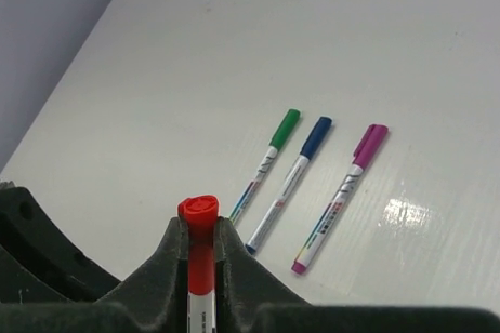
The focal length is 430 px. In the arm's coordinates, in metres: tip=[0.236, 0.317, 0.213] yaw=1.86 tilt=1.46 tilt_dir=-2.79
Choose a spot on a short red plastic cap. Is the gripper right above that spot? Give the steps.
Short red plastic cap: at (199, 210)
Where the gripper would land: (203, 228)
Offset right in the picture: about 0.005 m
Offset up in the picture: about 0.000 m
Picture right, in the arm's axes = (cos(yaw), sin(yaw)) = (cos(1.86), sin(1.86)) = (-0.285, 0.958)
Picture up, in the arm's axes = (-sin(yaw), cos(yaw)) = (-0.958, -0.285)
Move = offset right * picture right + offset up * picture up = 0.005 * (-0.285, 0.958) + 0.000 * (-0.958, -0.285) = (-0.001, 0.005) m
New position = tip + move = (0.236, 0.317) + (-0.001, 0.005) = (0.235, 0.322) m
Distance to move = sqrt((-0.001)^2 + 0.005^2) = 0.005 m
Lined up (within 0.02 m)? 0.005 < 0.02, so yes
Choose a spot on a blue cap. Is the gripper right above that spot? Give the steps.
Blue cap: at (316, 137)
Where the gripper would land: (203, 228)
Offset right in the picture: about 0.003 m
Offset up in the picture: about 0.166 m
Picture right, in the arm's axes = (cos(yaw), sin(yaw)) = (cos(1.86), sin(1.86)) = (-0.285, 0.958)
Picture up, in the arm's axes = (-sin(yaw), cos(yaw)) = (-0.958, -0.285)
Move = offset right * picture right + offset up * picture up = 0.003 * (-0.285, 0.958) + 0.166 * (-0.958, -0.285) = (-0.160, -0.044) m
New position = tip + move = (0.236, 0.317) + (-0.160, -0.044) = (0.076, 0.273) m
Distance to move = sqrt((-0.160)^2 + (-0.044)^2) = 0.166 m
Lined up (within 0.02 m)? 0.166 >= 0.02, so no
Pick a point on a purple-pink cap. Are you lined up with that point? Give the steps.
Purple-pink cap: at (371, 144)
Where the gripper would land: (203, 228)
Offset right in the picture: about 0.047 m
Offset up in the picture: about 0.143 m
Picture right, in the arm's axes = (cos(yaw), sin(yaw)) = (cos(1.86), sin(1.86)) = (-0.285, 0.958)
Picture up, in the arm's axes = (-sin(yaw), cos(yaw)) = (-0.958, -0.285)
Move = offset right * picture right + offset up * picture up = 0.047 * (-0.285, 0.958) + 0.143 * (-0.958, -0.285) = (-0.150, 0.004) m
New position = tip + move = (0.236, 0.317) + (-0.150, 0.004) = (0.086, 0.321) m
Distance to move = sqrt((-0.150)^2 + 0.004^2) = 0.150 m
Lined up (within 0.02 m)? 0.150 >= 0.02, so no
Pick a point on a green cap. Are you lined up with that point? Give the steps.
Green cap: at (286, 128)
Where the gripper would land: (203, 228)
Offset right in the picture: about -0.023 m (measured parallel to the ground, though from here the point appears right of the landing spot)
Offset up in the picture: about 0.187 m
Picture right, in the arm's axes = (cos(yaw), sin(yaw)) = (cos(1.86), sin(1.86)) = (-0.285, 0.958)
Picture up, in the arm's axes = (-sin(yaw), cos(yaw)) = (-0.958, -0.285)
Move = offset right * picture right + offset up * picture up = -0.023 * (-0.285, 0.958) + 0.187 * (-0.958, -0.285) = (-0.173, -0.075) m
New position = tip + move = (0.236, 0.317) + (-0.173, -0.075) = (0.063, 0.242) m
Distance to move = sqrt((-0.173)^2 + (-0.075)^2) = 0.189 m
Lined up (within 0.02 m)? 0.189 >= 0.02, so no
